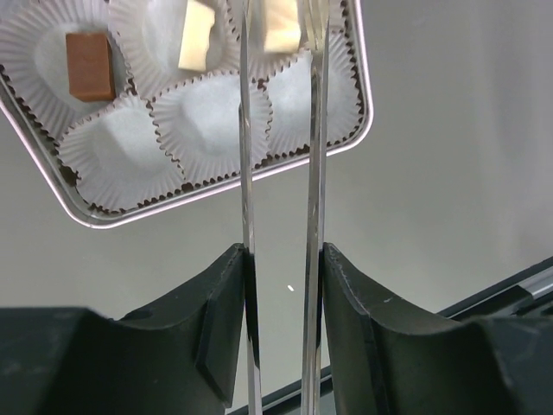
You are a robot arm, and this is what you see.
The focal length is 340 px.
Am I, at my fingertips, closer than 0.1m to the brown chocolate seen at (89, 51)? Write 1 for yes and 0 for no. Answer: 0
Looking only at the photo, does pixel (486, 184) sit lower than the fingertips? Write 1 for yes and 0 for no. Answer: 0
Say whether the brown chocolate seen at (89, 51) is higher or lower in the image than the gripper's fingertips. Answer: higher
